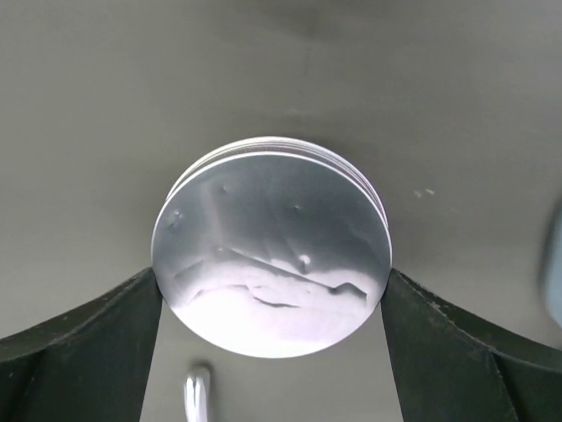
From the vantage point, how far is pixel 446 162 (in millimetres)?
158

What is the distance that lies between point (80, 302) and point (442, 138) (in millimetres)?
175

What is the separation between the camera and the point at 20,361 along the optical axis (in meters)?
0.065

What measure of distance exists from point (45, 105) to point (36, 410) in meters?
0.113

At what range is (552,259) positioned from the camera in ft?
0.562

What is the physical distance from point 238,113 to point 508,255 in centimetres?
13.9

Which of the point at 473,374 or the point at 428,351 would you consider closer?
the point at 473,374

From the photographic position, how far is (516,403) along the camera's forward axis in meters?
0.063

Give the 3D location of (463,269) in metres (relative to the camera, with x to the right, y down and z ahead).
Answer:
(0.086, 0.027, 0.182)

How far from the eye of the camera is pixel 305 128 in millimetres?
150

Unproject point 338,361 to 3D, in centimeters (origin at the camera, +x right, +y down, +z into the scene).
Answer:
(3.1, 8.1, 20.6)

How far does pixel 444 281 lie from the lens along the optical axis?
185 mm

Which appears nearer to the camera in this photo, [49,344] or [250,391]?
[49,344]

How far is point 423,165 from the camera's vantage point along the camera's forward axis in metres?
0.158

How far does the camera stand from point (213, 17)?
0.131 metres

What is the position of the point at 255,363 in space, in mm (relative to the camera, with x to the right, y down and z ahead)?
(-14, 81, 204)

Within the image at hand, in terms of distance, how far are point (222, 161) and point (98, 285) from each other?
0.336 ft

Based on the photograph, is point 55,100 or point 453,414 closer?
point 453,414

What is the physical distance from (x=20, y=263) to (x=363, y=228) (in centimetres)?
15.0

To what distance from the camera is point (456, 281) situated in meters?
0.185

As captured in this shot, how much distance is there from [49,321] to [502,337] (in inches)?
4.10

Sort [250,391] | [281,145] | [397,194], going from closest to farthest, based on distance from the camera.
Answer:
1. [281,145]
2. [397,194]
3. [250,391]

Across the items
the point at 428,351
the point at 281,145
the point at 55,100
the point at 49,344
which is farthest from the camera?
the point at 55,100
